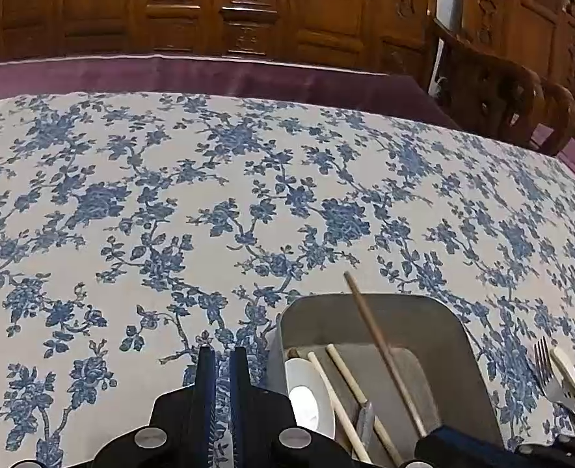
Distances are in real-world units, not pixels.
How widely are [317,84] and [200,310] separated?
83.4 cm

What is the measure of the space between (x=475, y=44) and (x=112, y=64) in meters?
1.174

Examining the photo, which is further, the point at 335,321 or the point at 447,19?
the point at 447,19

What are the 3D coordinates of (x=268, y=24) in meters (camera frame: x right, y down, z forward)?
(-0.037, -0.620, 1.070)

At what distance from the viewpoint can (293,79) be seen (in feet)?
3.188

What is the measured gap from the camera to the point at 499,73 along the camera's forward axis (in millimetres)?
806

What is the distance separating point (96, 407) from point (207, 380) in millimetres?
149

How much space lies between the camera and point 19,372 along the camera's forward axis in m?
0.203

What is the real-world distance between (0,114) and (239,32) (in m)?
0.798

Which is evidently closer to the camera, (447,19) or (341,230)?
(341,230)

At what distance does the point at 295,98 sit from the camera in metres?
0.878

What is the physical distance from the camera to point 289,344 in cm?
24.9

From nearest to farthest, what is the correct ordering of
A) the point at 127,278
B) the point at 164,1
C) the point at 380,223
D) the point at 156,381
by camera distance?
the point at 156,381, the point at 127,278, the point at 380,223, the point at 164,1

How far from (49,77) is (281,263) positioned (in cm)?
90.5

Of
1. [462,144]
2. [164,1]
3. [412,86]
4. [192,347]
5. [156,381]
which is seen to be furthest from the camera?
[412,86]

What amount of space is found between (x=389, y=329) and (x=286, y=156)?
25.5cm

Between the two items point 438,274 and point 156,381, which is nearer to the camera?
point 156,381

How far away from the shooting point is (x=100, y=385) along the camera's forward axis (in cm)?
21.3

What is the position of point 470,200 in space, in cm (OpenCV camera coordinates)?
(23.3, -4.4, 46.9)

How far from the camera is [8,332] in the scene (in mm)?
221

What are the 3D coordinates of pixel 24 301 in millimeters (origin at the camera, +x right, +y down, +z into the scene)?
(-190, 48, 243)

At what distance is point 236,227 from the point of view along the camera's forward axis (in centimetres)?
34.8

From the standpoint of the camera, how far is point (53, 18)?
0.936m
